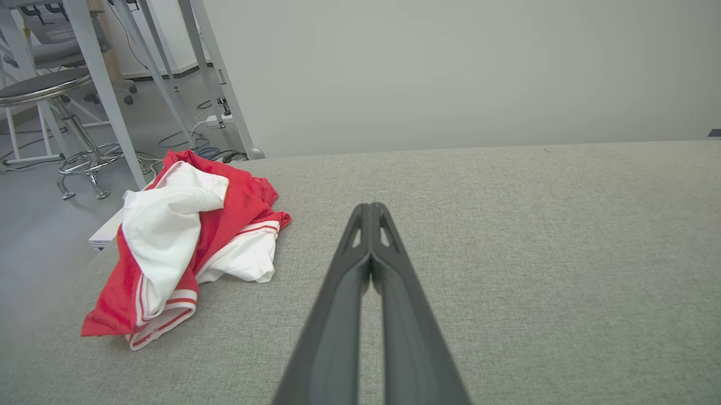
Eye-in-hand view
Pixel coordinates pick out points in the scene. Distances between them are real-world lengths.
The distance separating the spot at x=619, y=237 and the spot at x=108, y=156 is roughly 172.2 centimetres.
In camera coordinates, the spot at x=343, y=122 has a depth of 68.8 centimetres.
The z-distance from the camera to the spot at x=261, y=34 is 58.0 centimetres.
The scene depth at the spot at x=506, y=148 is 45.1 centimetres.
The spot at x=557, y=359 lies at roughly 19.3 centimetres from the camera.
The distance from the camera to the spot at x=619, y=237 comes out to 26.8 centimetres.
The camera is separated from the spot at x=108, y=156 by 122.6 centimetres.
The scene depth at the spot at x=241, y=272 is 26.3 centimetres.
